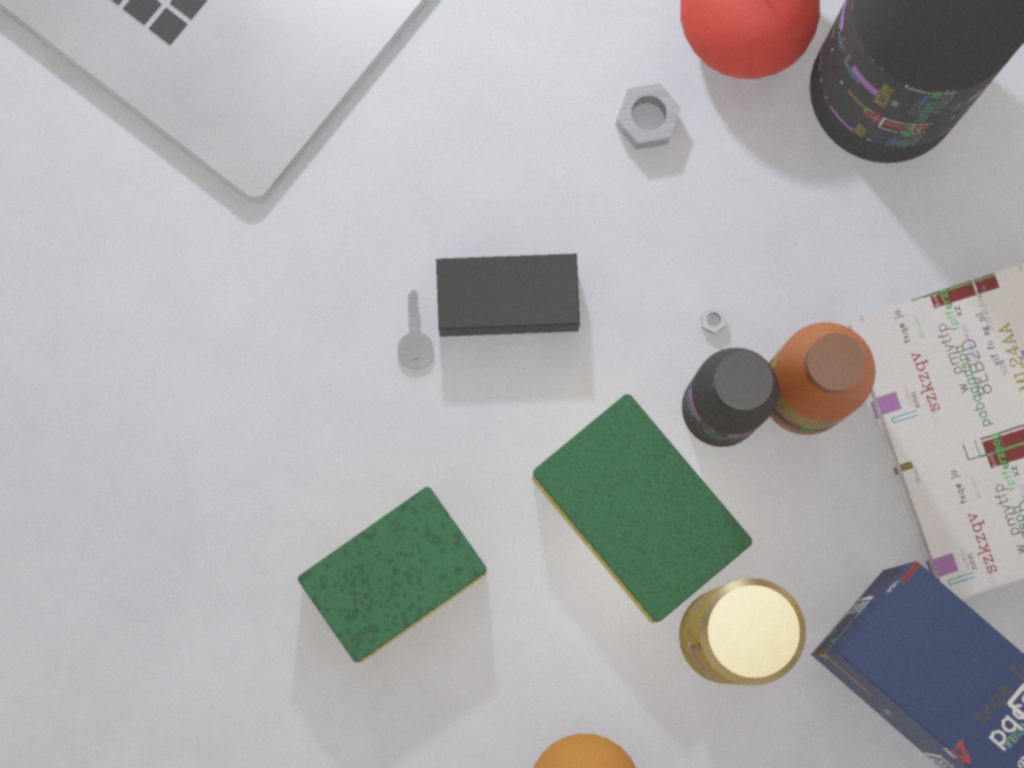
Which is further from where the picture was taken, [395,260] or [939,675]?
[395,260]

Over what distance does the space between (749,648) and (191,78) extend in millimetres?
456

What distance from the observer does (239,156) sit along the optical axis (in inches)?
48.61

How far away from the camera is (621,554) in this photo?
1.183 metres

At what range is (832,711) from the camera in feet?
3.963

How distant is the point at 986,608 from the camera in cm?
121.6

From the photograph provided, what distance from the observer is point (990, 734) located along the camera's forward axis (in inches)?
43.61

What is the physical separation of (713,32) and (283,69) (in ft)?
0.803

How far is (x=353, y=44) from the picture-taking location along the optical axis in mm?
1244

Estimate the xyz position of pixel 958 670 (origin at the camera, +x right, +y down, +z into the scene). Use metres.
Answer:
(0.227, 0.146, 1.112)

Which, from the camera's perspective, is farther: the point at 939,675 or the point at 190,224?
the point at 190,224

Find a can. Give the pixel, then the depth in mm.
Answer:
[743,633], 1080 mm

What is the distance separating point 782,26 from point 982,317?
19.6 cm

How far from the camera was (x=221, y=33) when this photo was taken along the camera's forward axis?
1244mm

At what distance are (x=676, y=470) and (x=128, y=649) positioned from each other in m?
0.319

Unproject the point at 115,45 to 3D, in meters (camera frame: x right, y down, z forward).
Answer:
(-0.226, -0.193, 1.243)

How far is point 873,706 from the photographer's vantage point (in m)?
1.194
